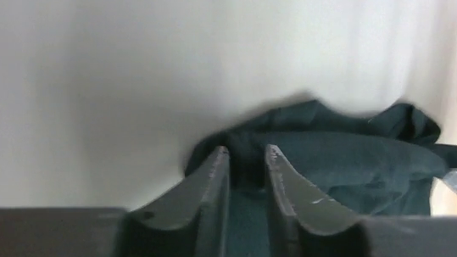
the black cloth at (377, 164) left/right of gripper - Right.
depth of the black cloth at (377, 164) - 20.9 cm.
